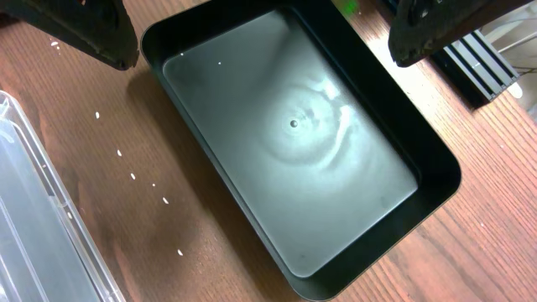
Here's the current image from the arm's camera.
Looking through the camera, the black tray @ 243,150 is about twenty-six centimetres away.
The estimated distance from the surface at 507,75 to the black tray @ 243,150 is thirty-two centimetres.
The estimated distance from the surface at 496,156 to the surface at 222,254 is thirty-one centimetres.
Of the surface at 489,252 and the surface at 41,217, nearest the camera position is the surface at 41,217.
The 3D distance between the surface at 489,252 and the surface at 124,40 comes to thirty-six centimetres.
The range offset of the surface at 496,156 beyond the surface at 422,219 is eight centimetres.
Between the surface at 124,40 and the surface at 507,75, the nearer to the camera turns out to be the surface at 124,40.
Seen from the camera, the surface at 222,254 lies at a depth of twenty-four centimetres.
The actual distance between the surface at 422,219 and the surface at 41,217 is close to thirty-two centimetres.
